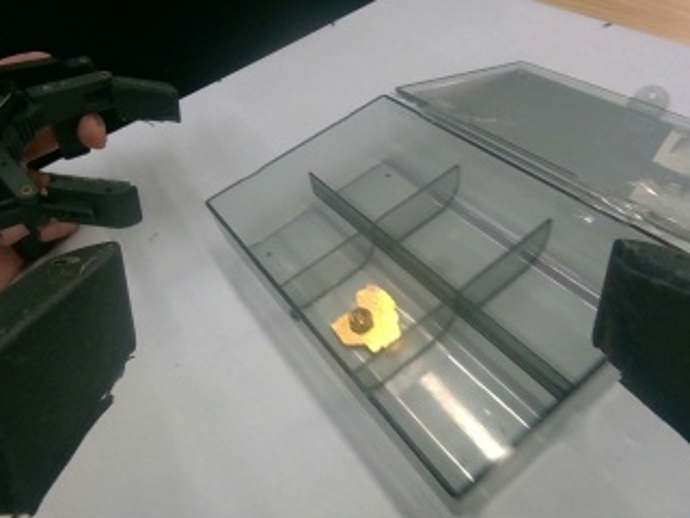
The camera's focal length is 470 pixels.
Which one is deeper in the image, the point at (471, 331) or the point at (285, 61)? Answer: the point at (285, 61)
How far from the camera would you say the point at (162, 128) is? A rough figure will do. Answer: 39 centimeters
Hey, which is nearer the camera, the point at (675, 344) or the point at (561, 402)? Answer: the point at (675, 344)
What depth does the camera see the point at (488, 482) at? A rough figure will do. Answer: 18 centimeters
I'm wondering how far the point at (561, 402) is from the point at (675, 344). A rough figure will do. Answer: 12 centimeters
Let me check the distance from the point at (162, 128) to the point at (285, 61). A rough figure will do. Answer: 13 centimeters
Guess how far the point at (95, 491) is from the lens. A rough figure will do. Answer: 20 centimeters
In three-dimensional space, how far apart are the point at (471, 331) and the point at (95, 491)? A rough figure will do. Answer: 18 centimeters
